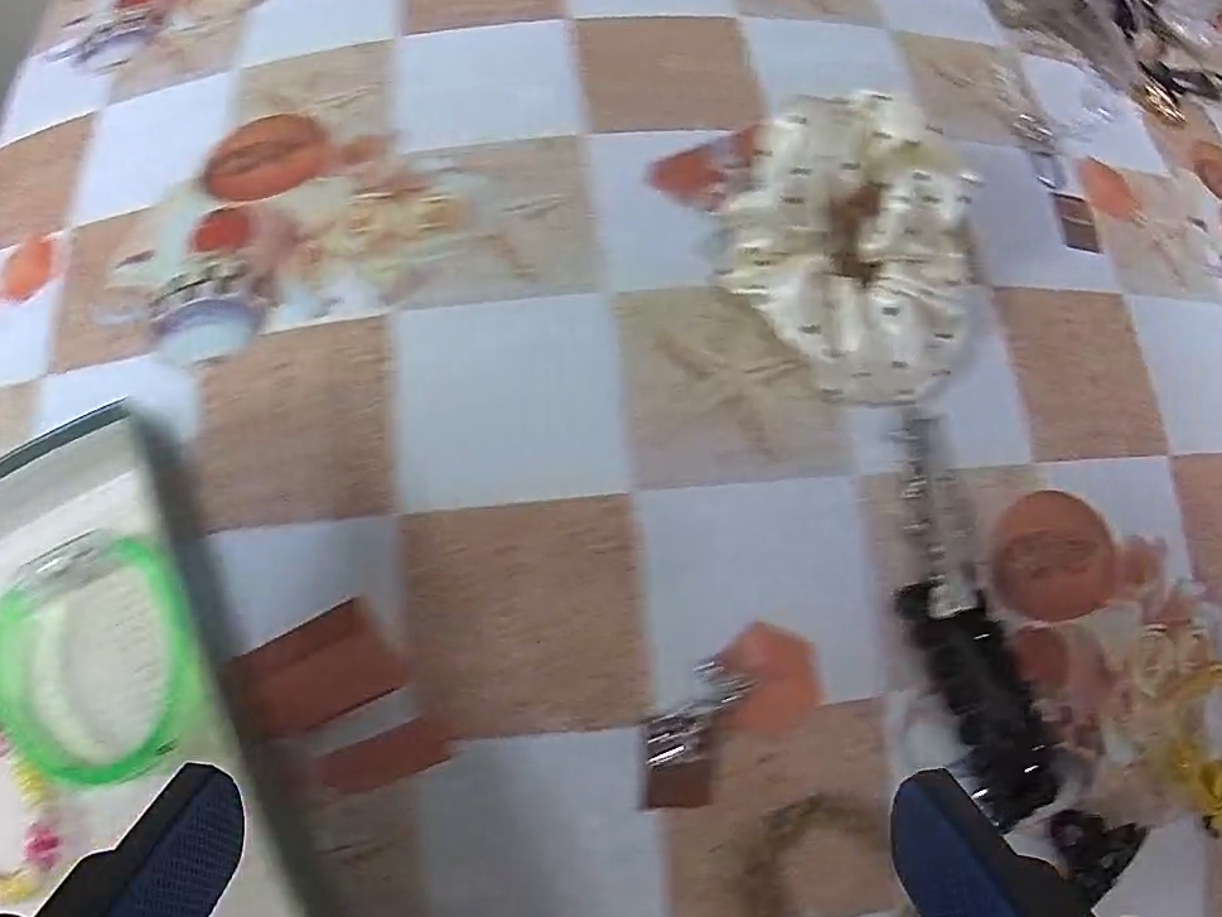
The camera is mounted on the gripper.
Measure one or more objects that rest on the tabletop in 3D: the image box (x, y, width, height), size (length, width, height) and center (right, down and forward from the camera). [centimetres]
white scrunchie: [718, 91, 261, 313]; [8.3, 7.9, 4.6]; [7.6, -6.4, 22.3] cm

